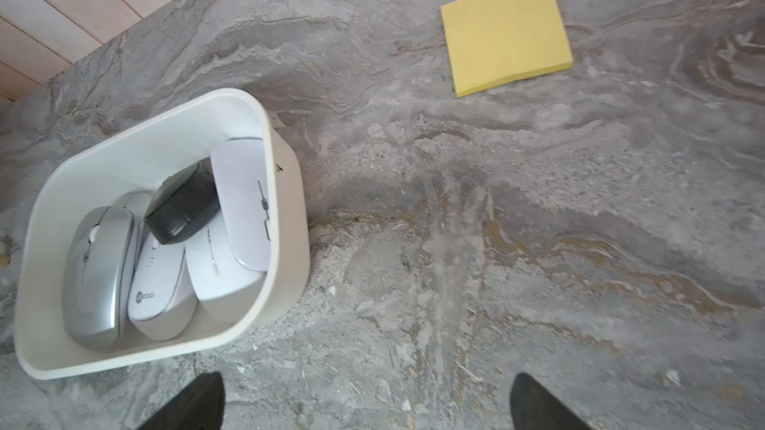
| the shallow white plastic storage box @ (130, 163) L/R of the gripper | Left. |
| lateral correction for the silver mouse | Left by 9 inches. |
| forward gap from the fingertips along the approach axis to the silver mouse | 6 inches. |
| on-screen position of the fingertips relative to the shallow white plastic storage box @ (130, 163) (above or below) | Below. |
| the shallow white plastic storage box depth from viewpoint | 11 inches. |
